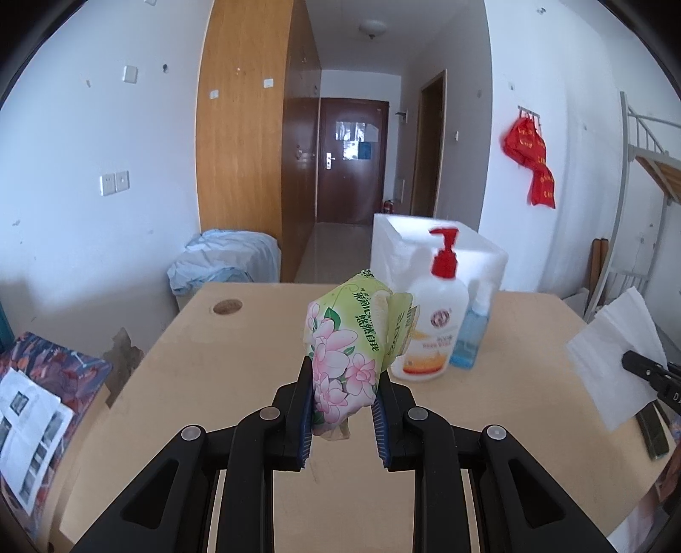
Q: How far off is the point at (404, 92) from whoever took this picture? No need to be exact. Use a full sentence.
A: The camera is separated from the point at (404, 92) by 2.8m.
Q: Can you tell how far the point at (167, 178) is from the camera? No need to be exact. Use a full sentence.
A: The depth of the point at (167, 178) is 1.1m.
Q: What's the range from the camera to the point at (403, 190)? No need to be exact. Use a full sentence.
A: Seen from the camera, the point at (403, 190) lies at a depth of 3.2m.
